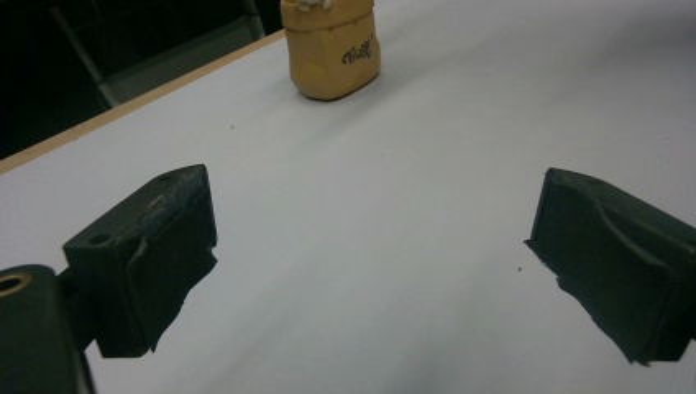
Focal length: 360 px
> I'd like the distance from the camera to the spot at (334,50).
11.2 inches.
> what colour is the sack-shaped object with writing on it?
Mustard yellow
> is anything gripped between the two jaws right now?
No, nothing between them.
> dist the spot at (334,50) to the spot at (399,224)?
6.5 inches.
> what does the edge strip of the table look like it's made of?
The edge strip looks like it's made of wood.
> what's the real distance the spot at (504,64) to the spot at (547,158)
5.3 inches.
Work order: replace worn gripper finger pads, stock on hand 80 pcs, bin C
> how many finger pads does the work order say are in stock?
80 pcs
